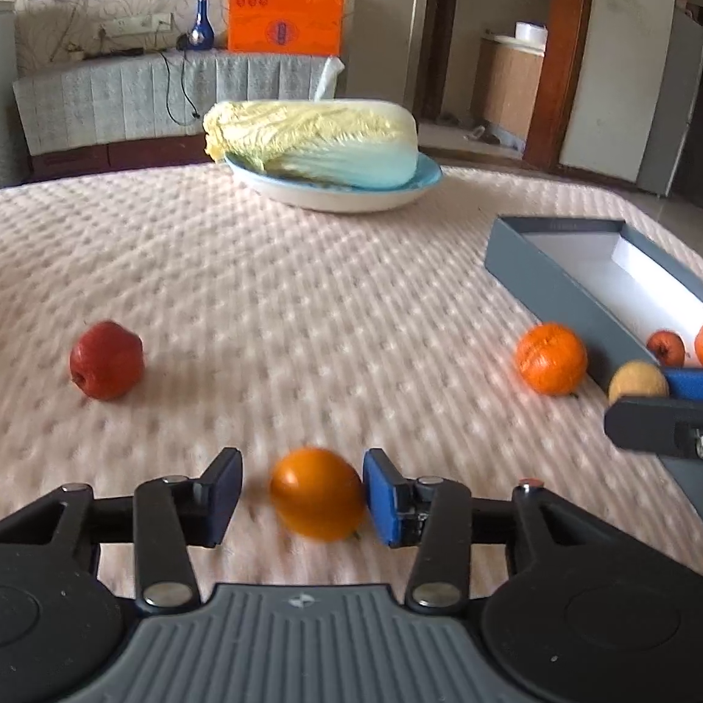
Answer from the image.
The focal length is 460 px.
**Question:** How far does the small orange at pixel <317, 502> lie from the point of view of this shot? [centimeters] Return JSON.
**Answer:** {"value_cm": 13.7}

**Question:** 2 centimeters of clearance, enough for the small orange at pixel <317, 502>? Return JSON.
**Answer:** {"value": false}

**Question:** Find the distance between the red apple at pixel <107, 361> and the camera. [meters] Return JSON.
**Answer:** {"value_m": 0.188}

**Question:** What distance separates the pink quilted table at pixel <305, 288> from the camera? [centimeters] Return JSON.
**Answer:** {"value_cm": 28.1}

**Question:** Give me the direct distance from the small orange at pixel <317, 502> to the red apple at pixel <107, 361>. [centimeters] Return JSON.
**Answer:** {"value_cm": 11.3}

